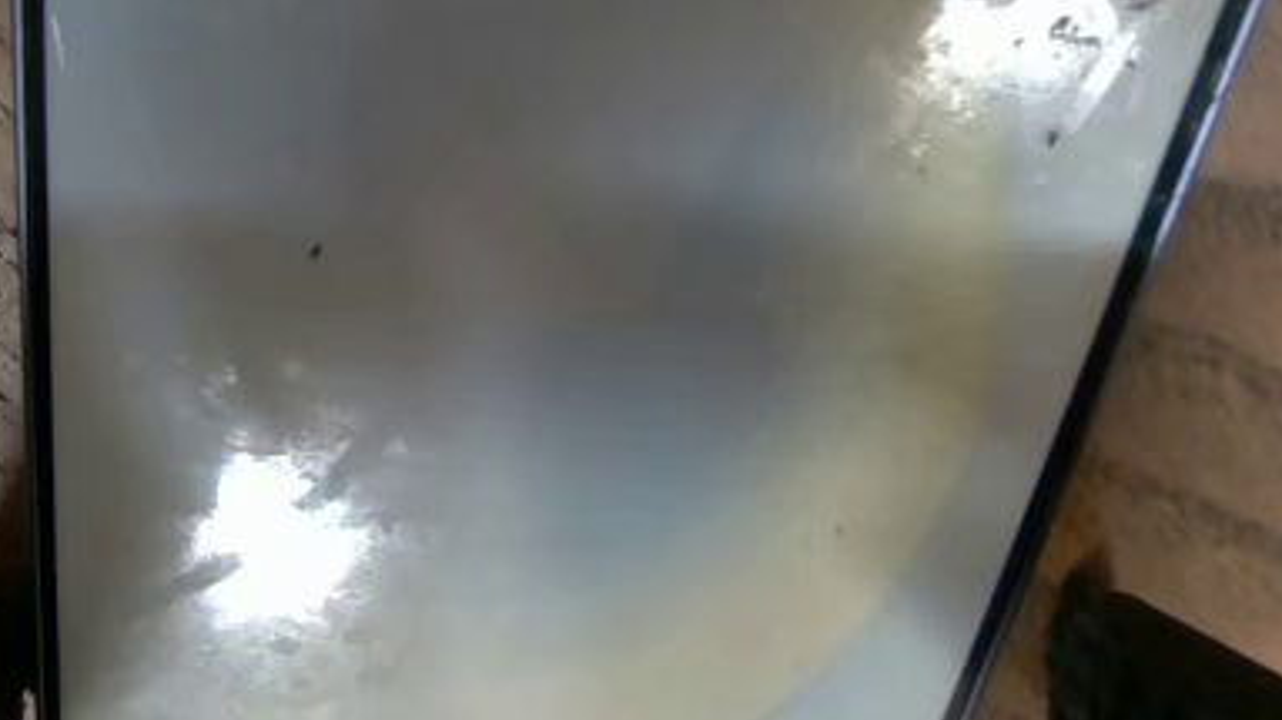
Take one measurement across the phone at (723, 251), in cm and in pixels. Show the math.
Physical span ≈ 8.5 cm
Edge pixels: (25, 251), (1156, 251)
Span in the image = 1156 − 25 = 1131 px
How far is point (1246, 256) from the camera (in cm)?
8.3
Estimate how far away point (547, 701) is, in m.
0.093
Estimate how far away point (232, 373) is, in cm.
8.2
